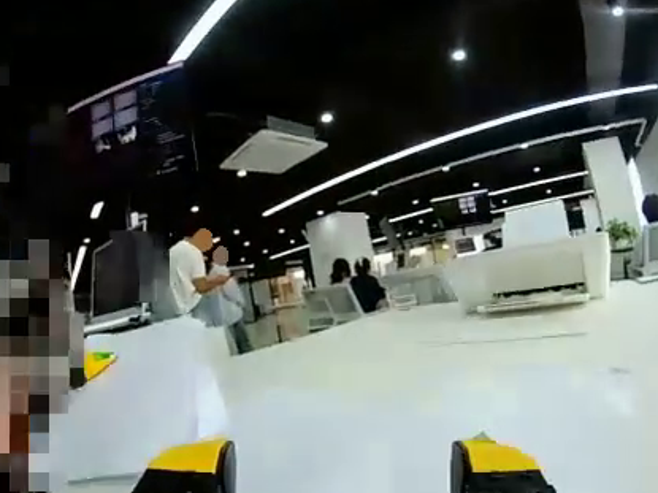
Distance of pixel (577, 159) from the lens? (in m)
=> 4.46 m
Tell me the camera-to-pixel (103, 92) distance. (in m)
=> 0.77 m
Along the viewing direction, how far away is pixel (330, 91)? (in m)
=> 3.10 m
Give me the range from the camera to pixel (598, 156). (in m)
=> 3.92 m
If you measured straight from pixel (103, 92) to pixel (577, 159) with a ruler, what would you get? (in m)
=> 6.24 m
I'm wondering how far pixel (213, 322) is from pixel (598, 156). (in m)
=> 5.76 m
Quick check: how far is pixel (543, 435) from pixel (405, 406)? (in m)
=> 0.15 m
